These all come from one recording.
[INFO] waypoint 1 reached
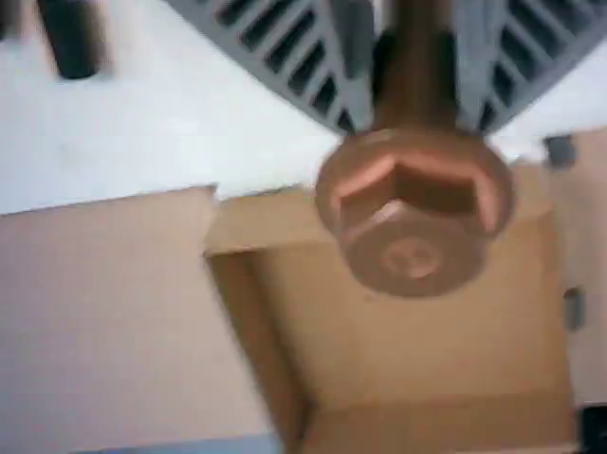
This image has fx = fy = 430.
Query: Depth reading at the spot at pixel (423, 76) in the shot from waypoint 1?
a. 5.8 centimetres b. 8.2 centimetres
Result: b. 8.2 centimetres
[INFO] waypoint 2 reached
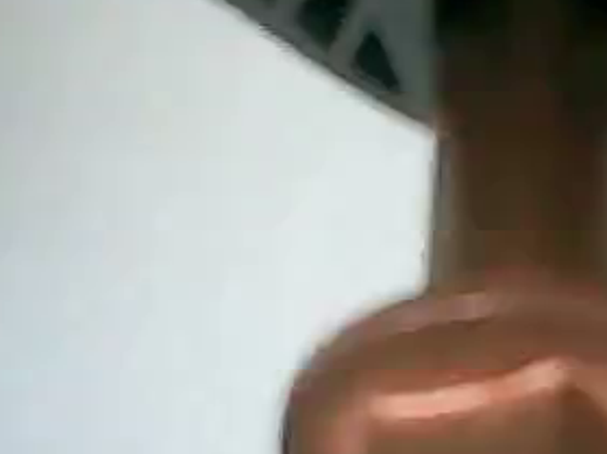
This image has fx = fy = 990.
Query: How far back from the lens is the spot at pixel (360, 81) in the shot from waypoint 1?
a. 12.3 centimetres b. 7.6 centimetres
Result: b. 7.6 centimetres
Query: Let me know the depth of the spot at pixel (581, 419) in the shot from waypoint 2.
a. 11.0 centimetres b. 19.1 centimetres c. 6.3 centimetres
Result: c. 6.3 centimetres
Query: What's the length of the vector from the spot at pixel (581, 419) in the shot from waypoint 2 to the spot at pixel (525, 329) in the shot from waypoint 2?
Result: 0.7 centimetres
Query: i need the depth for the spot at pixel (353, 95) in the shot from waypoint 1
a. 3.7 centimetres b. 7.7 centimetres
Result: b. 7.7 centimetres
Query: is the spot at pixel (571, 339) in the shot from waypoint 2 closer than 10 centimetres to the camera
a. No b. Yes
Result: b. Yes
